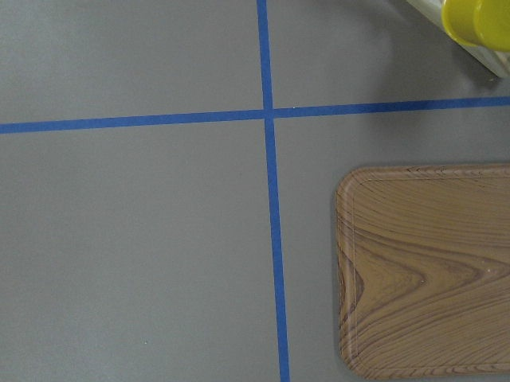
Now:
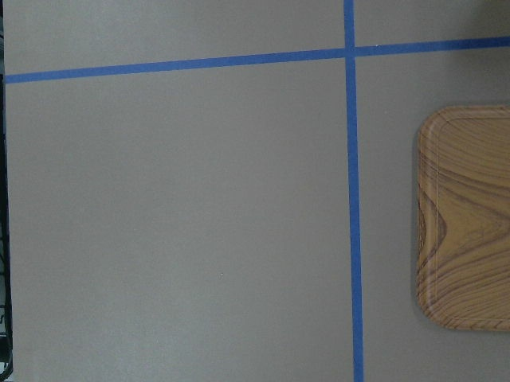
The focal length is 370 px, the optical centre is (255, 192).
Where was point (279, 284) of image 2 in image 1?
[206, 348]
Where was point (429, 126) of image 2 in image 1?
[344, 188]
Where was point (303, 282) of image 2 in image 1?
[230, 345]
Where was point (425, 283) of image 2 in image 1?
[346, 338]
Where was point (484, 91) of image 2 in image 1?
[393, 152]
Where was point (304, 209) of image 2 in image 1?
[229, 270]
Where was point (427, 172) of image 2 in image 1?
[344, 231]
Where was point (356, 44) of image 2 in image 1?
[274, 106]
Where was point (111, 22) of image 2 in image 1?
[13, 75]
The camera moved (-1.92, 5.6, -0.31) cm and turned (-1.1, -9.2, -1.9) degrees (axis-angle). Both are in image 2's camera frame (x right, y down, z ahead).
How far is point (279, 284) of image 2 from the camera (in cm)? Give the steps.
Match in image 1: (206, 348)
Lens distortion: small
With the camera's turn undone = (206, 348) rotated by (1.1, 9.2, 1.9) degrees = (261, 338)
Parallax in y = 338 - 284 = 54 px
Pixels from centre = 338 - 192 = 146 px
Depth = (focal length * move down - pixels from centre * move ahead) / parallax = (370 * 5.6 - 146 * (-0.31)) / 54 = (2072 - (-45.26)) / 54 = 2117.26 / 54 = 39.2 cm
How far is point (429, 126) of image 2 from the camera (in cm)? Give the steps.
Match in image 1: (344, 188)
Lens distortion: small
With the camera's turn undone = (344, 188) rotated by (1.1, 9.2, 1.9) degrees = (410, 185)
Parallax in y = 185 - 126 = 59 px
Pixels from centre = 185 - 192 = -7 px
Depth = (focal length * move down - pixels from centre * move ahead) / parallax = (370 * 5.6 - (-7) * (-0.31)) / 59 = (2072 - 2.17) / 59 = 2069.83 / 59 = 35.1 cm
